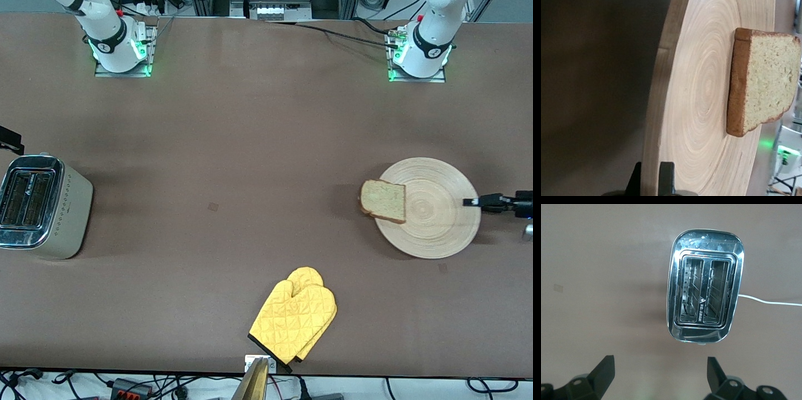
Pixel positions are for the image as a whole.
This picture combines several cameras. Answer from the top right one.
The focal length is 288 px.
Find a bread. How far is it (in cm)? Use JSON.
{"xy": [766, 81], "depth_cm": 30.8}
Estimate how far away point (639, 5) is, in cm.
23.1
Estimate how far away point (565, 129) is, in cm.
18.3
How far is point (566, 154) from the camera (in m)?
0.186
